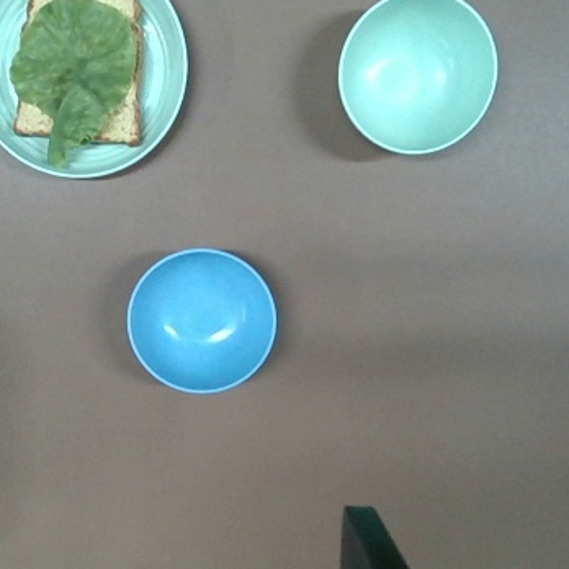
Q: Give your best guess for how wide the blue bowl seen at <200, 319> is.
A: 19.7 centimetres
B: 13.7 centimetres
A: B
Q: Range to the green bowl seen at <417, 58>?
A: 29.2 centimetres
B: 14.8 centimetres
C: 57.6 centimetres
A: C
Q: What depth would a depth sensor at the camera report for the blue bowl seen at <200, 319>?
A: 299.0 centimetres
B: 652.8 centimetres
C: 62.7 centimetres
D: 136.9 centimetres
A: C
